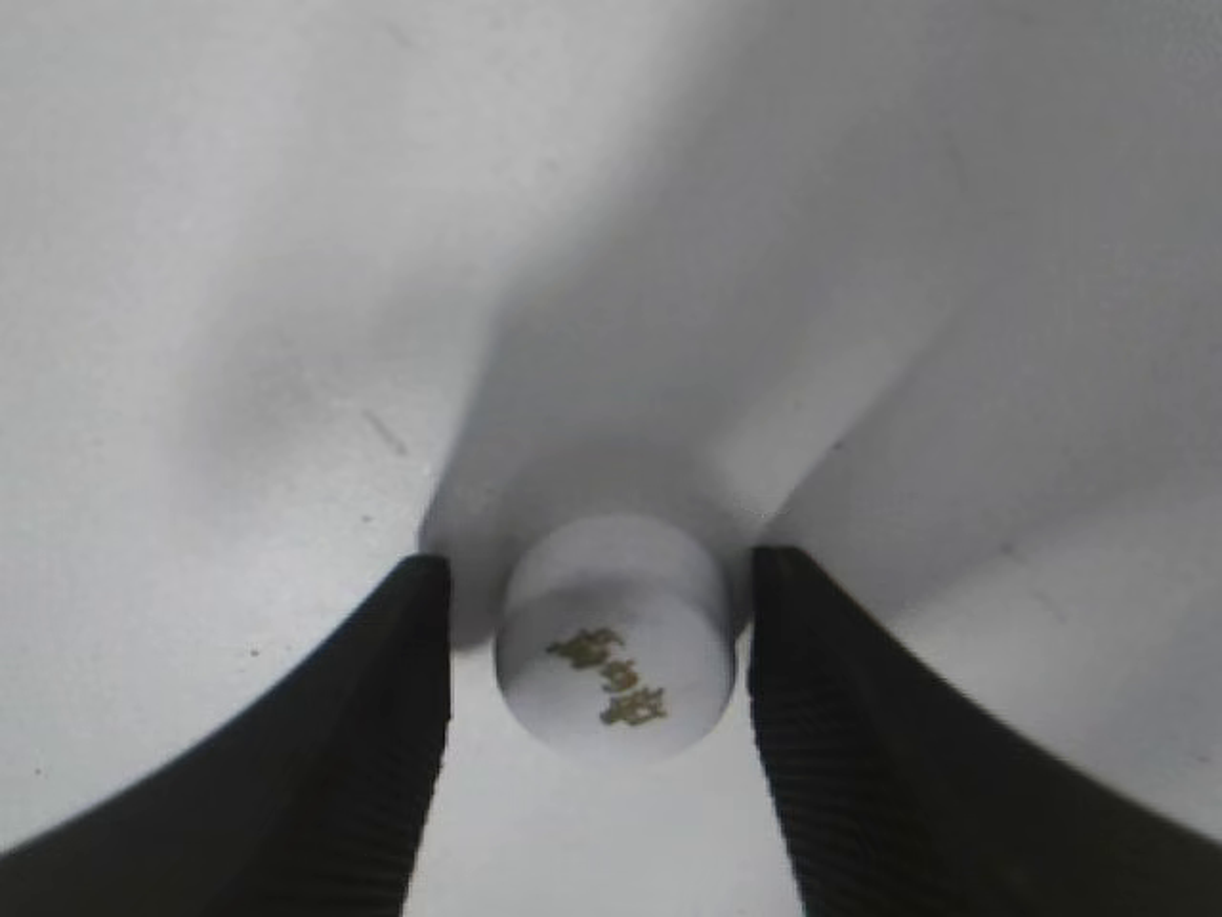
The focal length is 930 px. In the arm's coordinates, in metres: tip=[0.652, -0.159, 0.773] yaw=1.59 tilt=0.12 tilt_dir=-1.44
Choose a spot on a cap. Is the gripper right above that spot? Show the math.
Cap: at (615, 650)
Where the gripper would land: (606, 620)
Error right in the image ≈ 0.002 m
Error up in the image ≈ 0.009 m (measured parallel to the ground, though from here the point appears below the landing spot)
Image right, in the arm's axes = (cos(yaw), sin(yaw)) = (cos(1.59), sin(1.59)) = (-0.019, 1.000)
Image up, in the arm's axes = (-sin(yaw), cos(yaw)) = (-1.000, -0.019)
Move = error right × image right + error up × image up = 0.002 × (-0.019, 1.000) + 0.009 × (-1.000, -0.019) = (-0.009, 0.002) m
Target = tip + move = (0.652, -0.159) + (-0.009, 0.002) = (0.643, -0.157) m
Distance to move = √((-0.009)² + 0.002²) = 0.009 m
Lined up (within 0.02 m)? 0.009 < 0.02, so yes
